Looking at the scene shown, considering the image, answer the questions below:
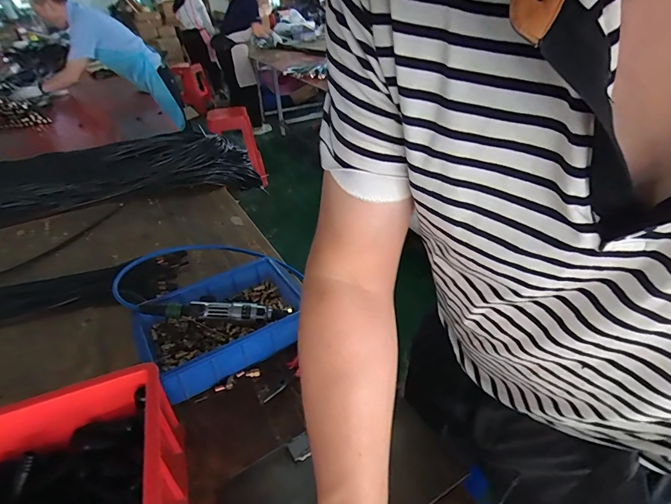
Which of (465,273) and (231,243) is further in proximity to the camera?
(231,243)

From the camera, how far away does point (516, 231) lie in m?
0.248

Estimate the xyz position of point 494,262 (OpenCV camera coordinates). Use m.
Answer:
(0.113, 0.008, 0.275)

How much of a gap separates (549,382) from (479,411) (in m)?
0.228

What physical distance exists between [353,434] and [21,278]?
0.951 metres

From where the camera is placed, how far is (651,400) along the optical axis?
26.7cm

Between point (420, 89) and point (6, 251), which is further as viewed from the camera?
point (6, 251)

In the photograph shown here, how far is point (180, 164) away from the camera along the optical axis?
130.7 cm

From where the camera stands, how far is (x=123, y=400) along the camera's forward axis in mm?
541

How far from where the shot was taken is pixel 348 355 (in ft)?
1.074

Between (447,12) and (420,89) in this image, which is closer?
(447,12)

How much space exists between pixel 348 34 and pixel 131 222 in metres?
1.079

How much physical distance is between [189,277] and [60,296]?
0.274m

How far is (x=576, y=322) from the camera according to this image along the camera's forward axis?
268mm

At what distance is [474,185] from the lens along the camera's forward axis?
247 mm

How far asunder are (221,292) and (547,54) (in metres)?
0.727

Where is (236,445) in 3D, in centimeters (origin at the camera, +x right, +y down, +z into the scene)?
(-15.0, 29.2, 58.3)

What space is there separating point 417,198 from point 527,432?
1.221 feet

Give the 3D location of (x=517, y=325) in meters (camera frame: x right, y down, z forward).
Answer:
(0.149, 0.060, 0.317)

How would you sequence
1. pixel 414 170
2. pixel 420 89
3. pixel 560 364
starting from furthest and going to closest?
pixel 560 364 > pixel 414 170 > pixel 420 89

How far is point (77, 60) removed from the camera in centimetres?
196.6

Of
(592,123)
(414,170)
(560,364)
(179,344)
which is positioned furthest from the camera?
(179,344)

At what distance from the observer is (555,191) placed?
0.722 feet
